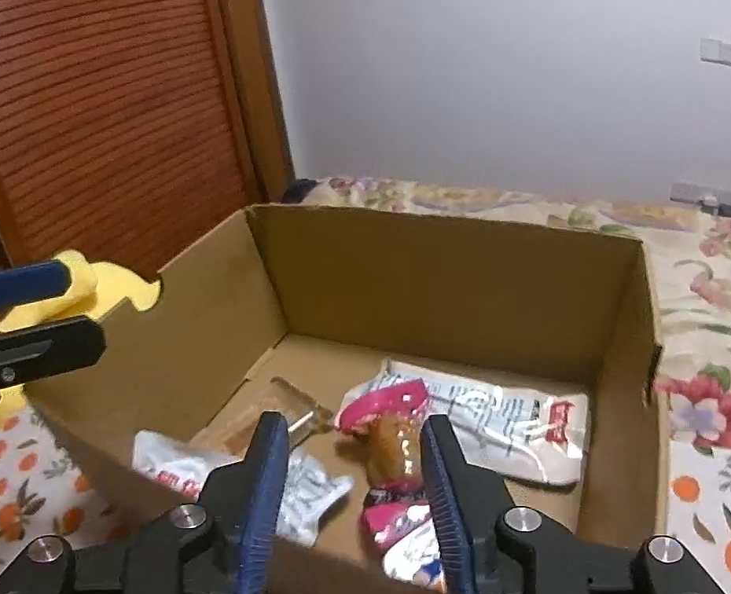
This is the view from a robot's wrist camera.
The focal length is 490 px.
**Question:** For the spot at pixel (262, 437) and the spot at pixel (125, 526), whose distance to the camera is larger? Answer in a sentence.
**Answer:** The more distant is the spot at pixel (125, 526).

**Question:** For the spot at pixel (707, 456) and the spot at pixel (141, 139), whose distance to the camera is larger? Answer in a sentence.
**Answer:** The more distant is the spot at pixel (141, 139).

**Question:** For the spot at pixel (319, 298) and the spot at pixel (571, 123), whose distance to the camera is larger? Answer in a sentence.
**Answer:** The more distant is the spot at pixel (571, 123).

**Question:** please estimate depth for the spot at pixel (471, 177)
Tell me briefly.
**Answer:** Depth: 204.8 centimetres.

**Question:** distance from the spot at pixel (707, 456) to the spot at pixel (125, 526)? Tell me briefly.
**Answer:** Close to 40.1 centimetres.

